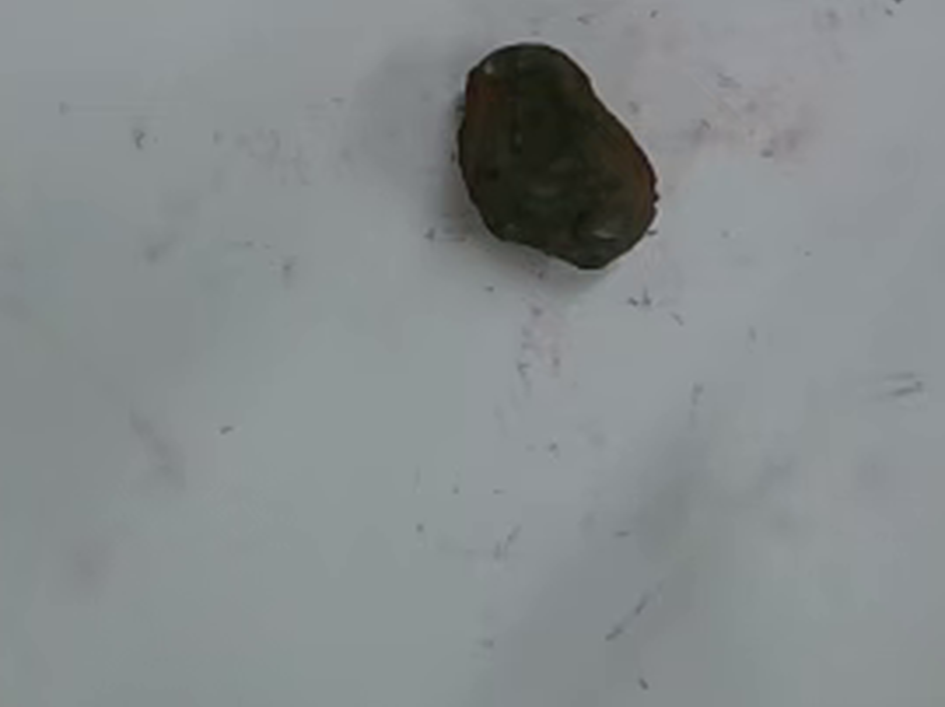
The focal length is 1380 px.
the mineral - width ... 2.8 centimeters
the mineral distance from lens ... 15.5 centimeters
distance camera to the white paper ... 17.5 centimeters
